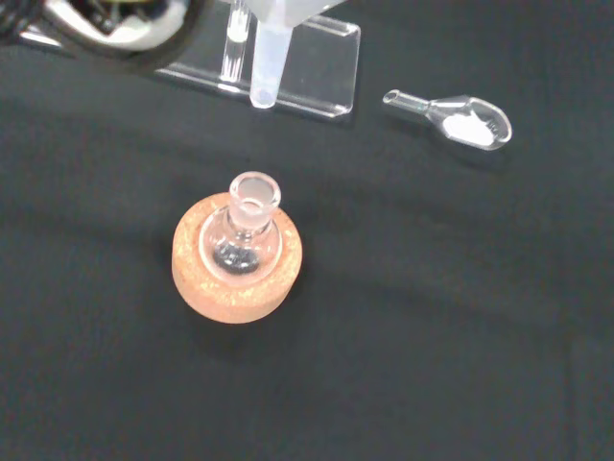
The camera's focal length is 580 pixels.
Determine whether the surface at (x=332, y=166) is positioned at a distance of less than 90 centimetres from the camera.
yes

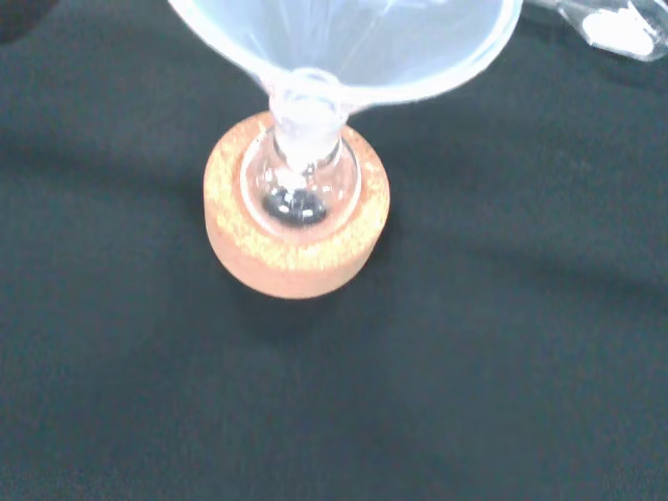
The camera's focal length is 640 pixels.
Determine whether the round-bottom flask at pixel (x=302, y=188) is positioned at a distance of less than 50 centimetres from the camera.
yes

